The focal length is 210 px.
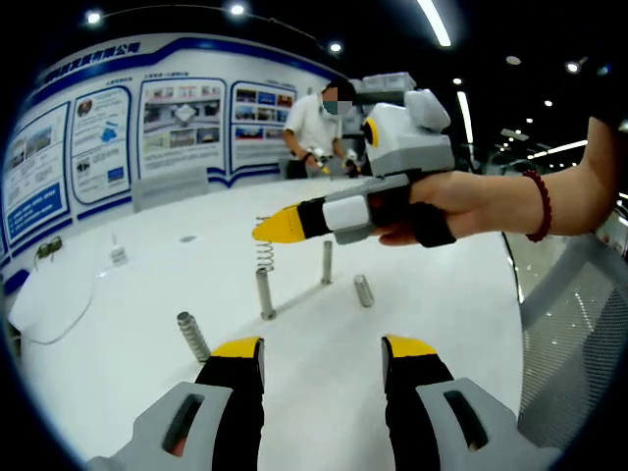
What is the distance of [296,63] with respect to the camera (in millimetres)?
2115

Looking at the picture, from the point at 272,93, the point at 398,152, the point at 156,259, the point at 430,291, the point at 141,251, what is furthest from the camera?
the point at 272,93

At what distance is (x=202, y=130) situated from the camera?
1.668 metres

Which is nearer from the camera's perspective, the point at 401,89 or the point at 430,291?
the point at 430,291

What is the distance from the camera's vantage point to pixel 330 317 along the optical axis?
21.6 centimetres

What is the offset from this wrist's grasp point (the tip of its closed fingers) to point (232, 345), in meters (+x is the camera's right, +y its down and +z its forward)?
(-0.046, -0.007, -0.030)

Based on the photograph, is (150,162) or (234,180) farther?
(234,180)

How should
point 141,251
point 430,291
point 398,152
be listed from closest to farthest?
point 398,152 → point 430,291 → point 141,251

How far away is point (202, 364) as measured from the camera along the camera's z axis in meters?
0.144

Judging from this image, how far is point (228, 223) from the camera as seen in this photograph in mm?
507

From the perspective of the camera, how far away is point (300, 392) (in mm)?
132

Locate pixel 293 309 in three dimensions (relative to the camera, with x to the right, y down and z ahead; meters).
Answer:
(-0.029, 0.078, 0.227)

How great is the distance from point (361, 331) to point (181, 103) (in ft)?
7.576

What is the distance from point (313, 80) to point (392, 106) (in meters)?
3.251

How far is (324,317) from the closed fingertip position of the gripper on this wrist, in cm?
10.3

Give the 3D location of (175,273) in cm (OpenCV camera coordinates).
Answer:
(-23.4, 5.3, 27.7)

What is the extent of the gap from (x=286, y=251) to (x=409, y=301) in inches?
8.67

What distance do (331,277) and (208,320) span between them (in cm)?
16.5

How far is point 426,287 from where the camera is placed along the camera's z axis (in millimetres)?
262

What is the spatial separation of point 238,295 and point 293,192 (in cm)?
71.5

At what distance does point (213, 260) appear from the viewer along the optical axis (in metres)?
0.323

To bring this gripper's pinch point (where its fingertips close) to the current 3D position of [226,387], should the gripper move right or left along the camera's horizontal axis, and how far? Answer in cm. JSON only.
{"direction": "left", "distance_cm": 3.8}

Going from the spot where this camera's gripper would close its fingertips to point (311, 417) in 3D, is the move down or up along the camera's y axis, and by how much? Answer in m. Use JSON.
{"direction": "down", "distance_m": 0.070}

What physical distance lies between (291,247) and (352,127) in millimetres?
2498

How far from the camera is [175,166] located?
1.589 m

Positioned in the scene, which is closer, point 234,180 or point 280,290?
point 280,290

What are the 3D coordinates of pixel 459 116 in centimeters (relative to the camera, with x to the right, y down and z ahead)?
(335.0, -296.7, 345.0)
